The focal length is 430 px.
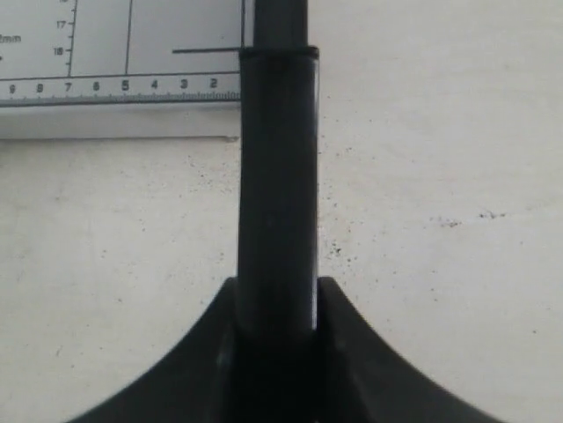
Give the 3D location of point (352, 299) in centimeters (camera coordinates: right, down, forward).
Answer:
(2.8, 4.1, 16.6)

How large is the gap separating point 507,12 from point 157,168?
0.157m

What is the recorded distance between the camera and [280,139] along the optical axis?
0.092 m

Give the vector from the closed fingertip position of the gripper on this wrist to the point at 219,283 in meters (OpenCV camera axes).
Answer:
(-0.024, 0.004, 0.052)

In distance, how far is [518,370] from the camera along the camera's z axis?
15.7cm

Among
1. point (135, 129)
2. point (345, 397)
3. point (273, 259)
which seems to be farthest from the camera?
point (135, 129)

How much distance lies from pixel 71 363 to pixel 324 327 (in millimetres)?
130

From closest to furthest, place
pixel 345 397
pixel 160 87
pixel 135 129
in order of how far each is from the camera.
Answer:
pixel 345 397 → pixel 160 87 → pixel 135 129

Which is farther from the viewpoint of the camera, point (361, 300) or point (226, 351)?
point (361, 300)

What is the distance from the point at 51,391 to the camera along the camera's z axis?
17.2 cm

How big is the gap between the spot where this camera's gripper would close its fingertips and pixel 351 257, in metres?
0.057

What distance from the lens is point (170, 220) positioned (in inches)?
7.00

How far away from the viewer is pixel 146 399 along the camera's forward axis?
2.53 inches

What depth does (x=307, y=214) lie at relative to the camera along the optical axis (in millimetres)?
92

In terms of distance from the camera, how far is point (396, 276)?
16.6cm

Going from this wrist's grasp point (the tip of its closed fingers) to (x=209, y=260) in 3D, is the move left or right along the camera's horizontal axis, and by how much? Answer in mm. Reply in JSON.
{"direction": "left", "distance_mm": 28}

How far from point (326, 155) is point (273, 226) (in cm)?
9.1

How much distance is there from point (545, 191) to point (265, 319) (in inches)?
5.16

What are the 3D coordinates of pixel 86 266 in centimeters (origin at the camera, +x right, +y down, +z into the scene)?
(-7.9, 3.0, 17.8)

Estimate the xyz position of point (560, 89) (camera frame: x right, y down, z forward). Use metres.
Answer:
(0.110, -0.040, 0.171)

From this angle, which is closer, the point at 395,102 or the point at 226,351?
the point at 226,351

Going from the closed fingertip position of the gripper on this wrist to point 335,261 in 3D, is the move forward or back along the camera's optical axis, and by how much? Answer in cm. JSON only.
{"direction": "forward", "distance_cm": 4.9}

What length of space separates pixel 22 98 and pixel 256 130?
0.340 feet

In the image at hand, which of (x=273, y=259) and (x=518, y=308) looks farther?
(x=518, y=308)

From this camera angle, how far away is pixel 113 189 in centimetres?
18.2

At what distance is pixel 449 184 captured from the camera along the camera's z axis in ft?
0.556

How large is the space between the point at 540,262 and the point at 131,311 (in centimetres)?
15.7
